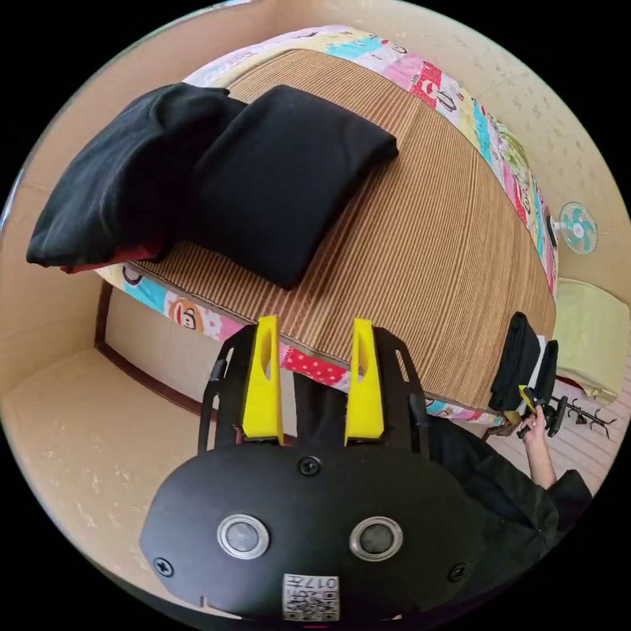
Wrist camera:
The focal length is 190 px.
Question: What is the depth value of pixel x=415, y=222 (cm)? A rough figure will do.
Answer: It's about 31 cm away.

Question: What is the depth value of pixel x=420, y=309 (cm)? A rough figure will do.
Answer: It's about 35 cm away.

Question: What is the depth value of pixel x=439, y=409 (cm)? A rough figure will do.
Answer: It's about 41 cm away.

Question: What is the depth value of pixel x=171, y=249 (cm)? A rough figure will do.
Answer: It's about 23 cm away.

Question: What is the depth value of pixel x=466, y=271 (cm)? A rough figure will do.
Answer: It's about 36 cm away.

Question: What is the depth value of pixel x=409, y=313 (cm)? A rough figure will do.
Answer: It's about 34 cm away.

